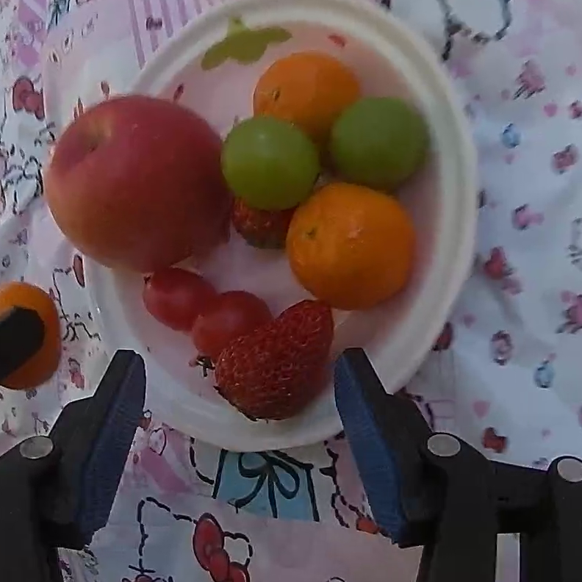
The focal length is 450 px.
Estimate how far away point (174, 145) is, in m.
0.175
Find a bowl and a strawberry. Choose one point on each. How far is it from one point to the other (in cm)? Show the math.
Bowl: at (210, 67), depth ≈ 21.7 cm
Strawberry: at (271, 372), depth ≈ 14.4 cm
Gap across the image ≈ 13.4 cm
Depth gap = 21.7 - 14.4 = 7.3 cm
Straight-line distance = √(gap across the image² + depth gap²) = √(13.4² + 7.3²) = 15.3 cm
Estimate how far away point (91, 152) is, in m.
0.173
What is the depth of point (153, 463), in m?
0.197
